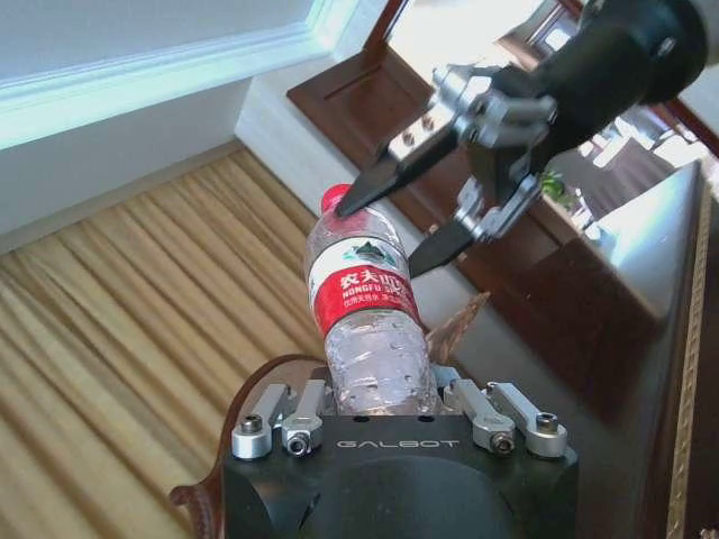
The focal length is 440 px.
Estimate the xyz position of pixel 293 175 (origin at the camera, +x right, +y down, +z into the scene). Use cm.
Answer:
(-39.7, -58.9, 261.2)

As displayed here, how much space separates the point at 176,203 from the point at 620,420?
9.242 feet

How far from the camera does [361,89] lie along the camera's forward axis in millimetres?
2469

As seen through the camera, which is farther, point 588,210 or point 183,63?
point 588,210

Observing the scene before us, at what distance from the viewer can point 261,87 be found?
94.52 inches

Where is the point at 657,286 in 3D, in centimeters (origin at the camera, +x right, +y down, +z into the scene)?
(31.7, 1.2, 47.0)

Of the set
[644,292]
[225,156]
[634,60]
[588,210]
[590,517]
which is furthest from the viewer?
[588,210]

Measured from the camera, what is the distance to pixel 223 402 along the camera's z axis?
2.291 meters

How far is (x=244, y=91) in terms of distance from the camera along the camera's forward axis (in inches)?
96.17

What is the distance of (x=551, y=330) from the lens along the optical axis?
1.948 ft

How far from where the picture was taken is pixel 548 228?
8.364ft

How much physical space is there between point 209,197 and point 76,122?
3.829ft

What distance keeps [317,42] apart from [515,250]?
1834 mm

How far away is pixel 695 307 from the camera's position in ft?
1.454

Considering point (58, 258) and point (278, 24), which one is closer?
point (58, 258)

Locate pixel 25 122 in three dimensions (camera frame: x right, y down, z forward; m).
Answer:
(-1.252, -0.570, 1.638)

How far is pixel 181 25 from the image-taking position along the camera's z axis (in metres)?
2.067

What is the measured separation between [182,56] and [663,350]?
2.434 m

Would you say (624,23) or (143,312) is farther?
(143,312)

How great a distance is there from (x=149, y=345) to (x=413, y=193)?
1.565m

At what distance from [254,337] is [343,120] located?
130.5cm

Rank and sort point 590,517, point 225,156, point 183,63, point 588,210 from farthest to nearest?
point 588,210, point 225,156, point 183,63, point 590,517

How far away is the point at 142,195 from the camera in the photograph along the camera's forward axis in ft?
8.744
